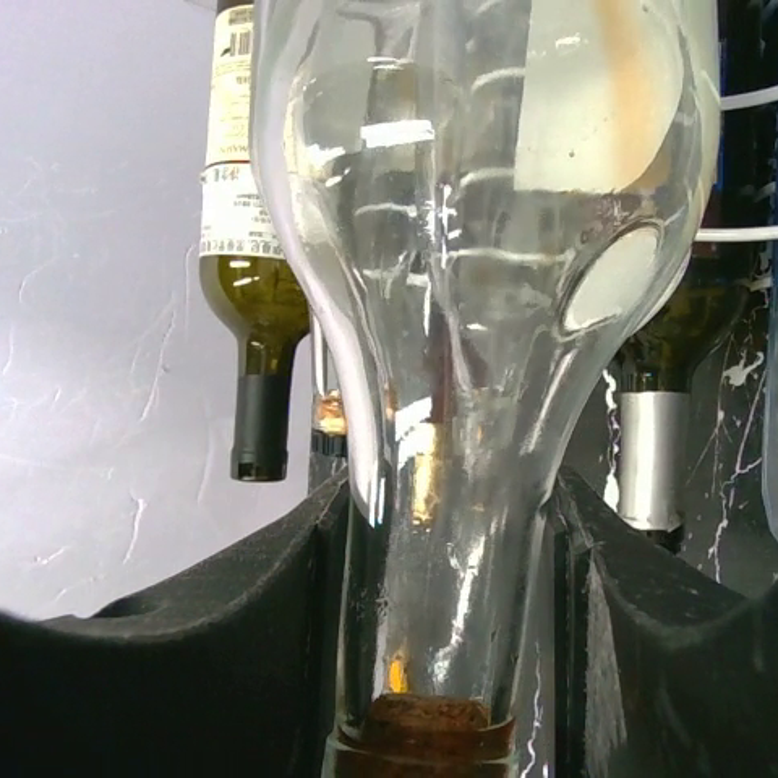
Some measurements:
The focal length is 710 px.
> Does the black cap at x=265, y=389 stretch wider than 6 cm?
no
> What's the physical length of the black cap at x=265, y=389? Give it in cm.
5.6 cm
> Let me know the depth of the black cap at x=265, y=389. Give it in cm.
37.3 cm
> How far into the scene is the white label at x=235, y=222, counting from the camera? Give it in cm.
34.6 cm
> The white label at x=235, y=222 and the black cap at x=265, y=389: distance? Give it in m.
0.087 m
